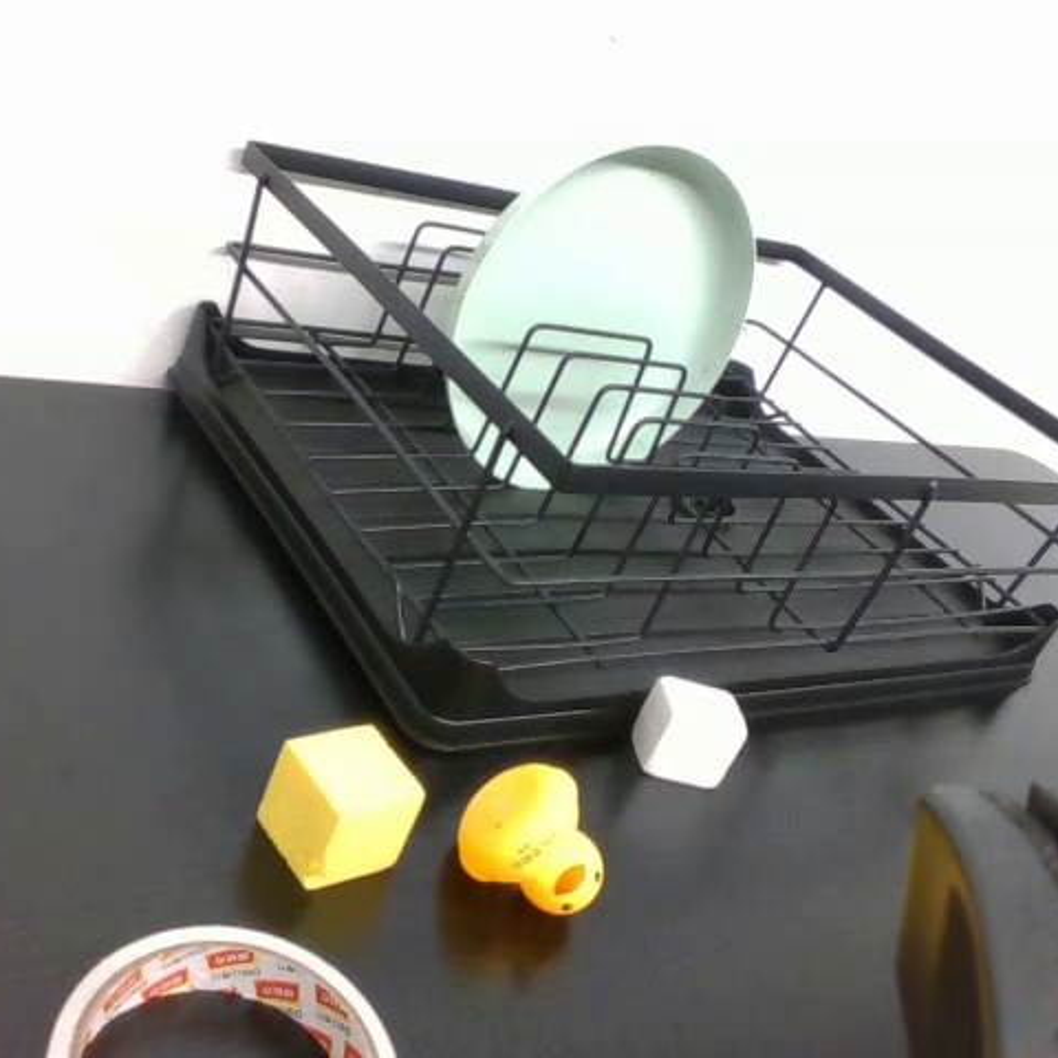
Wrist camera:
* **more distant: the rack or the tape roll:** the rack
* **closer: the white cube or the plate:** the white cube
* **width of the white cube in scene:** 0.04 m
